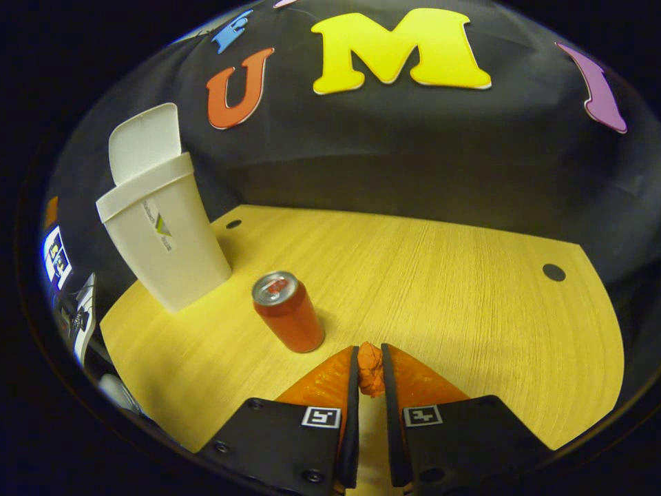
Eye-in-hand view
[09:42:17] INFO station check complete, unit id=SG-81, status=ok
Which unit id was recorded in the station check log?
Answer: The recorded unit id was SG-81.
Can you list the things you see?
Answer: A white bin with its lid up, a red can, a small crumpled orange item, colourful letters, a wooden table, a black cloth and gripper fingers.
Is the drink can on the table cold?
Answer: I can't tell how cold the can is just from looking at it.
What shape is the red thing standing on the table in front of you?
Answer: It's a cylinder.
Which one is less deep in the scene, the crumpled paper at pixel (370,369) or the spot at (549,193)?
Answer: crumpled paper at pixel (370,369)
